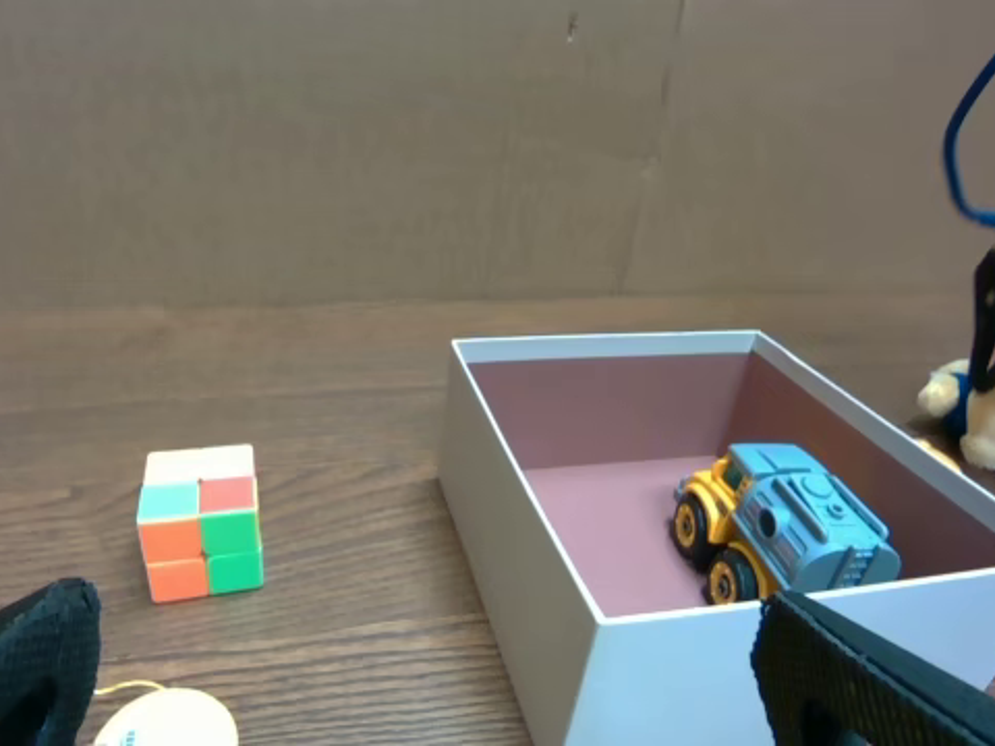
In the picture, is the cube at (195,521) further left or further right than the box at (591,415)?
[1] left
[2] right
Answer:
1
Moving forward 120 mm, would the gripper's fingertips go farther than the cube at (195,521)?
[1] Yes
[2] No
Answer:
2
